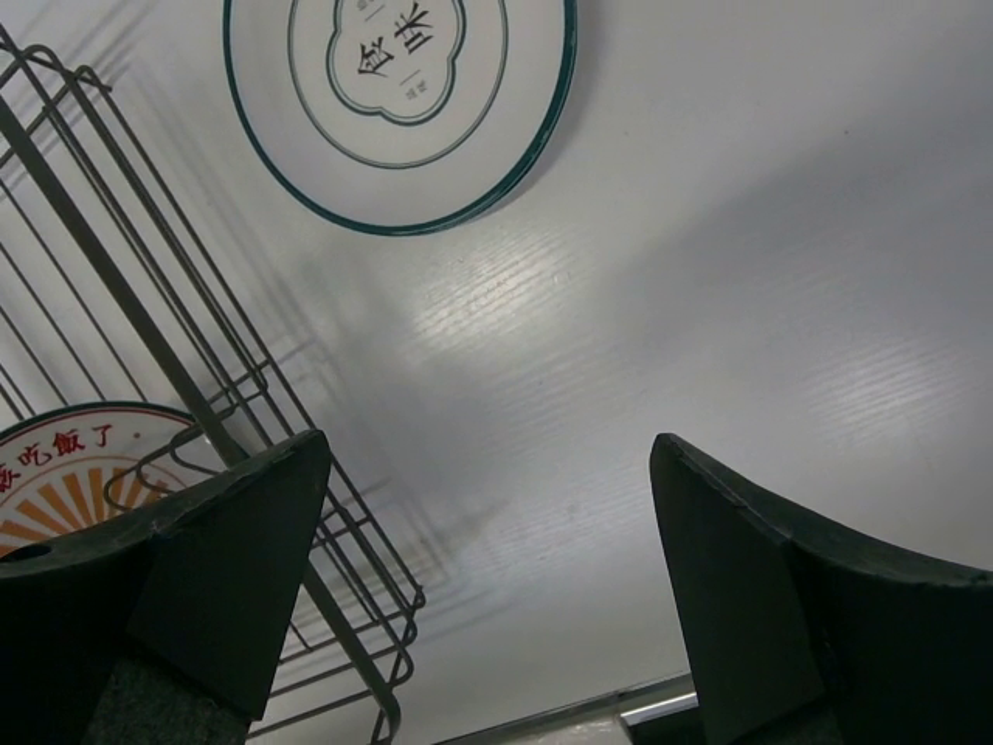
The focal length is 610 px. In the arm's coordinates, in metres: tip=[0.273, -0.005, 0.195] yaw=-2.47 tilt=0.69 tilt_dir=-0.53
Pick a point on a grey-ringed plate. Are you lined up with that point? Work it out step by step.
Grey-ringed plate: pixel (401, 93)
Going straight down, the gripper lands at: (600, 328)
Offset right in the image ≈ -0.106 m
Offset up in the image ≈ 0.117 m
Image right, in the arm's axes = (cos(yaw), sin(yaw)) = (cos(-2.47), sin(-2.47)) = (-0.783, -0.622)
Image up, in the arm's axes = (-sin(yaw), cos(yaw)) = (0.622, -0.783)
Move = offset right × image right + offset up × image up = -0.106 × (-0.783, -0.622) + 0.117 × (0.622, -0.783) = (0.156, -0.026) m
Target = tip + move = (0.273, -0.005) + (0.156, -0.026) = (0.429, -0.031) m
Distance to move = √(0.156² + (-0.026)²) = 0.158 m
Lined up (within 0.02 m)? 0.158 ≥ 0.02, so no
